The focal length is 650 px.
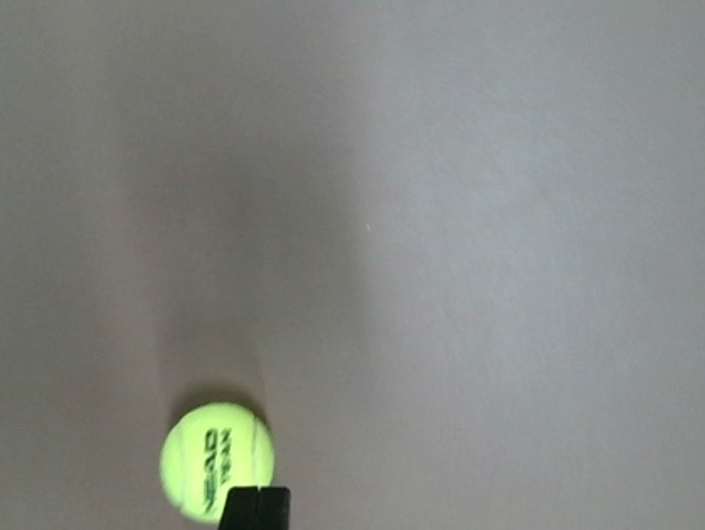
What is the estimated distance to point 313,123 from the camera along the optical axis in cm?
34.1

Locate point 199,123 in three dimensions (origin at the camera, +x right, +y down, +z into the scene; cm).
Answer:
(-8.2, -7.5, 34.2)

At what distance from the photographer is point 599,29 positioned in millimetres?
328

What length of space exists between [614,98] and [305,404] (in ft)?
0.739

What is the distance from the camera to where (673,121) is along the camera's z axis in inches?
13.16

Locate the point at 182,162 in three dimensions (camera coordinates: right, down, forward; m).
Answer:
(-0.092, -0.055, 0.346)

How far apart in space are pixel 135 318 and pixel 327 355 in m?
0.110

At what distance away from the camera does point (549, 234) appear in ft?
1.130

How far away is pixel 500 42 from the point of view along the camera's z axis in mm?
331

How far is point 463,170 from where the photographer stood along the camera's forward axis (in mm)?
342

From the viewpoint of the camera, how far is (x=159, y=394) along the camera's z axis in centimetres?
36.5

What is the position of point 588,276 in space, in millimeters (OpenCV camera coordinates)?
(121, 6, 347)

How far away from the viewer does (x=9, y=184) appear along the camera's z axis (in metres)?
0.349

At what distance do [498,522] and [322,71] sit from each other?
0.264 meters

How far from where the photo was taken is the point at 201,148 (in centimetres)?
34.4

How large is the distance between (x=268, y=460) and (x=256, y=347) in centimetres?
6.1

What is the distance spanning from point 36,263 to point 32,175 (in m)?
0.049

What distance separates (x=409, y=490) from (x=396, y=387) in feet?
0.199
